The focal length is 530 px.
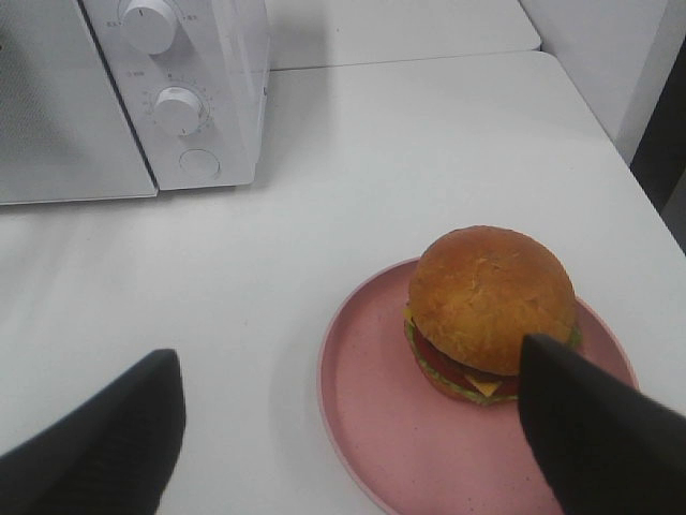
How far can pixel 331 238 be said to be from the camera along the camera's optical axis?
0.48 m

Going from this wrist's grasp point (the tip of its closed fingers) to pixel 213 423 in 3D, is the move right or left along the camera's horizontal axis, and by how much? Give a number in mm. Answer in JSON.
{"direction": "left", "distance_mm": 94}

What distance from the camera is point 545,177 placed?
0.53 m

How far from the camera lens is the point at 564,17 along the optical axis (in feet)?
2.12

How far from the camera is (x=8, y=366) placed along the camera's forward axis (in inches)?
16.08

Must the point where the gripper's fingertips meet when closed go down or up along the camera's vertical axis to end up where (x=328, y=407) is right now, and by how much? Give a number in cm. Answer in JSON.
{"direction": "down", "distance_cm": 7.1}

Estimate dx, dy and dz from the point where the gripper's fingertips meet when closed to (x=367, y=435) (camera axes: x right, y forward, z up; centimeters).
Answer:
(1.1, 23.5, -8.9)

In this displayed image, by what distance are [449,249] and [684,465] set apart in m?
0.27

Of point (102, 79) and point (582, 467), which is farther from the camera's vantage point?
point (102, 79)

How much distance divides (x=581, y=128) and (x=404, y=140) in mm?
190

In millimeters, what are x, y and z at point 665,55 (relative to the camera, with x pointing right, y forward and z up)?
(283, 476, 161)

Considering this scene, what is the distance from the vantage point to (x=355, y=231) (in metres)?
0.49

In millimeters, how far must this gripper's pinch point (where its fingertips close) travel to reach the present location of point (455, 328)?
211

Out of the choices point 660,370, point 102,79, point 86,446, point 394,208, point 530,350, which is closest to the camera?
point 86,446

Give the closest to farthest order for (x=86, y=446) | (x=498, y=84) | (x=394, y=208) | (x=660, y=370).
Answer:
(x=86, y=446), (x=660, y=370), (x=394, y=208), (x=498, y=84)

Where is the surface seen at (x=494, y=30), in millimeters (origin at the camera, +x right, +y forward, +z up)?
(207, 738, 284)

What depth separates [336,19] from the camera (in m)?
0.78

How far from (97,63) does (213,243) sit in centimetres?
17.2

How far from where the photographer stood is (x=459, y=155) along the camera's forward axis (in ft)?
1.83

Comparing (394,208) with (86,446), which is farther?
(394,208)

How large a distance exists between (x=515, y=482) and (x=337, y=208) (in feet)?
0.91

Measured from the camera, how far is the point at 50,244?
495 mm

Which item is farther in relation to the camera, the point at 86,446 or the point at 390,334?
the point at 390,334

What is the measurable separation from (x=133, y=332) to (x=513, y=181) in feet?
1.21

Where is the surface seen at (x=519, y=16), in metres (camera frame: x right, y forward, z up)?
(0.248, 0.761, 0.312)

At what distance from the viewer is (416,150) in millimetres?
566

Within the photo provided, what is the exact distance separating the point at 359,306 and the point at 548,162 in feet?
0.89
